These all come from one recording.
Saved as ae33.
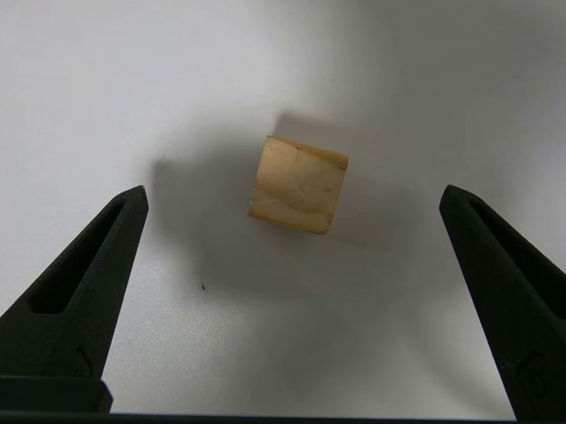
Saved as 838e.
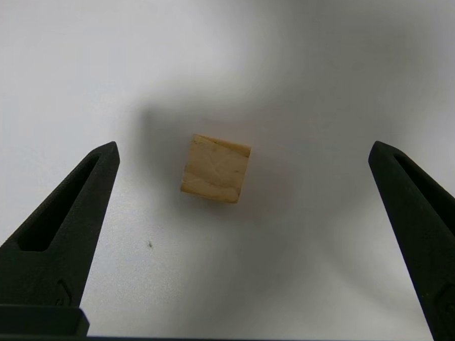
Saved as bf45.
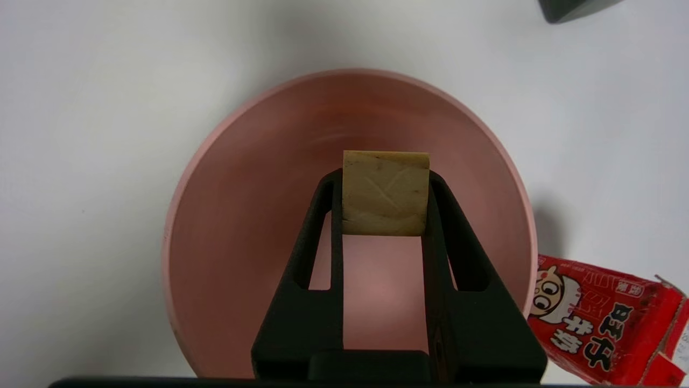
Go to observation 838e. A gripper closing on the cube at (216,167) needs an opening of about 1.0 inches.
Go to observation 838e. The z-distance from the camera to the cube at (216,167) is 5.4 inches.
